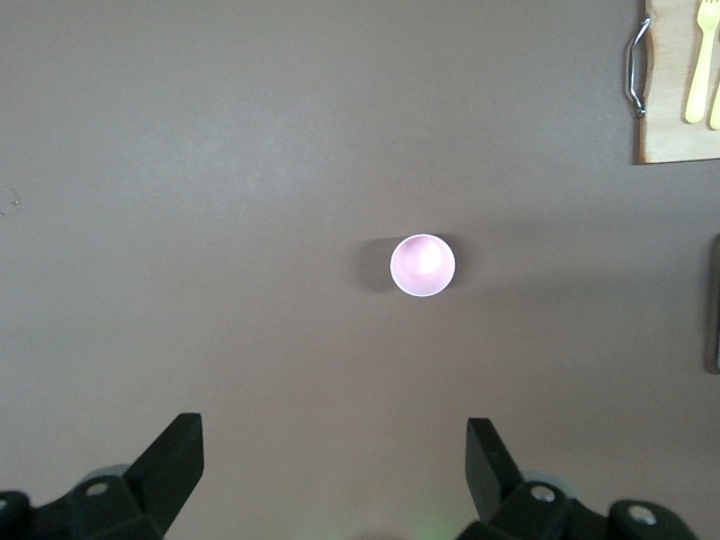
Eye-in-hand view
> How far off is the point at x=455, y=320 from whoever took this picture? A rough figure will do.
about 64 centimeters
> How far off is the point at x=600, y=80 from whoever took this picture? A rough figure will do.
about 57 centimeters
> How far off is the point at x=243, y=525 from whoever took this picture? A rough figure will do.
about 72 centimeters
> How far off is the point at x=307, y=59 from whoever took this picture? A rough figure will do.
about 58 centimeters
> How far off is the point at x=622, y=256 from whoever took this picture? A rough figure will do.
about 61 centimeters
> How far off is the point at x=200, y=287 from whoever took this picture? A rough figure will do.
about 65 centimeters
